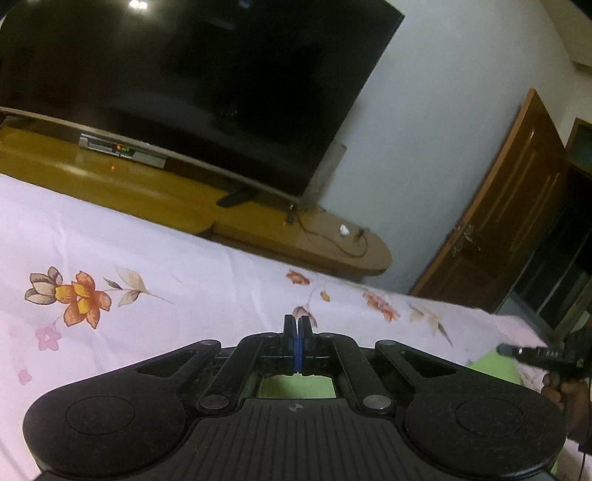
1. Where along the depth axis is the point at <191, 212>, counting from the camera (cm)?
51.2
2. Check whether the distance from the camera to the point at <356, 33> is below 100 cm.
Yes.
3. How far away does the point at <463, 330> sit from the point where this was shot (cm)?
43.9
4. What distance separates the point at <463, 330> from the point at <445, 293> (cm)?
107.1
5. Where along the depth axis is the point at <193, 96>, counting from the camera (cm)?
50.2
